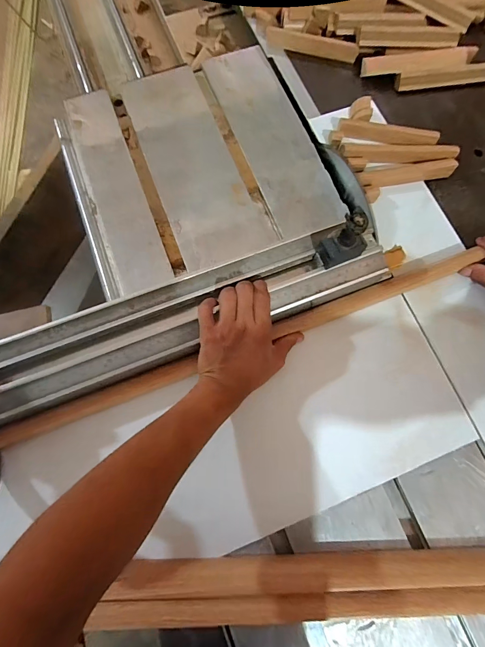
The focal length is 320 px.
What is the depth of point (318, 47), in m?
0.547
